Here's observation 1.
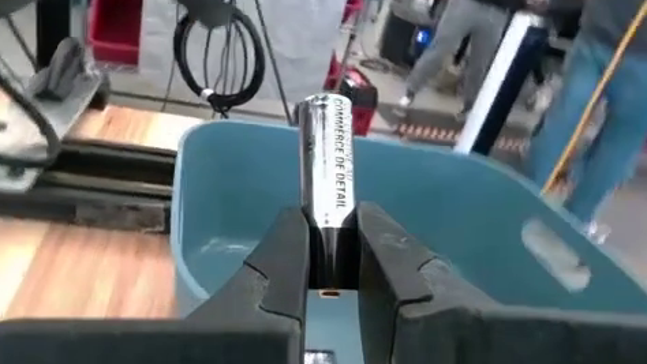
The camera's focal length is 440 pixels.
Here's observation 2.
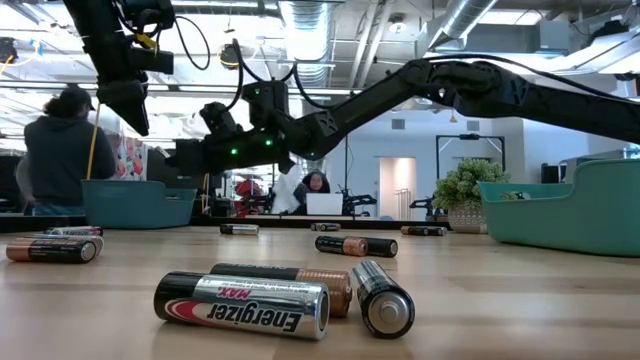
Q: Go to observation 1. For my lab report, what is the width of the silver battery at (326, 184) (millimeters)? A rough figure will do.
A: around 13 mm
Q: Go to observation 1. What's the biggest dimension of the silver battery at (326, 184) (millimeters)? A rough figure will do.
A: around 49 mm
